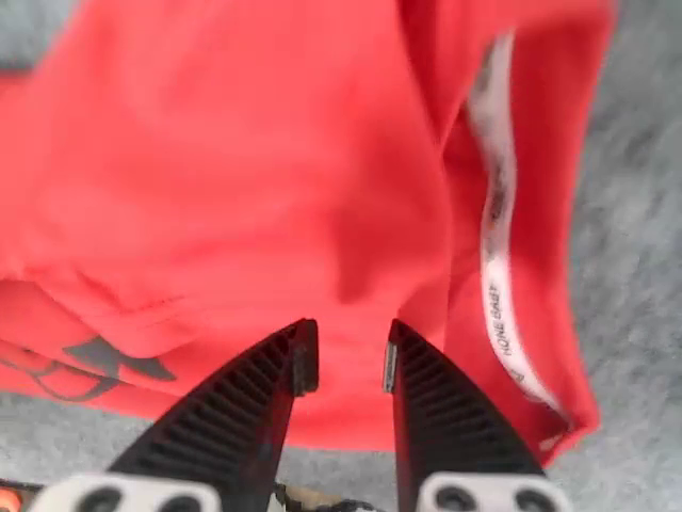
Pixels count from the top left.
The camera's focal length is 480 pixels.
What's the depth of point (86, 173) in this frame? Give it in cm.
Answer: Maybe 12.7 cm.
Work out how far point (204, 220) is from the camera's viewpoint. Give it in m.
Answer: 0.134 m, roughly.
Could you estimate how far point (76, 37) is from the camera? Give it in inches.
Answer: Point (76, 37) sits about 4.4 in away.
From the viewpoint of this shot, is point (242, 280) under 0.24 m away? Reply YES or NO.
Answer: YES.
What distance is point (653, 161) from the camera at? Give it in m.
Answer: That's 0.128 m.
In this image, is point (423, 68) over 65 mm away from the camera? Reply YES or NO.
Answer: YES.
